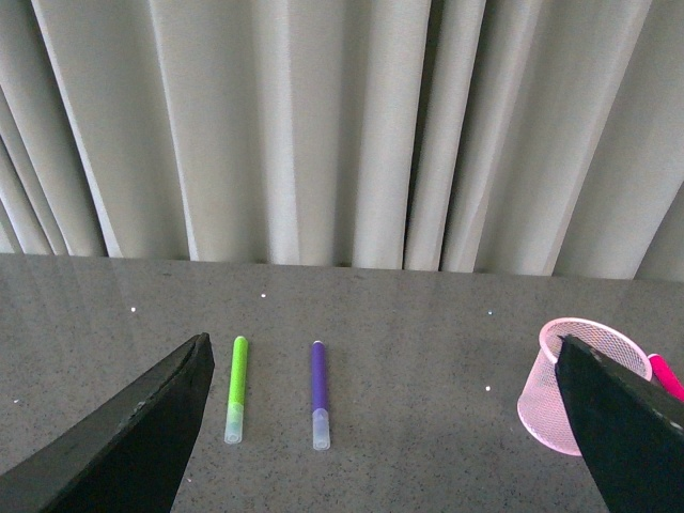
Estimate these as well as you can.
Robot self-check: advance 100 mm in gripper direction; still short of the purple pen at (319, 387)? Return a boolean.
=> true
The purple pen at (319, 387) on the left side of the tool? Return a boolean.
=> true
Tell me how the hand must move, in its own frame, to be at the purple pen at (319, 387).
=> 32 mm left, 262 mm down, 240 mm forward
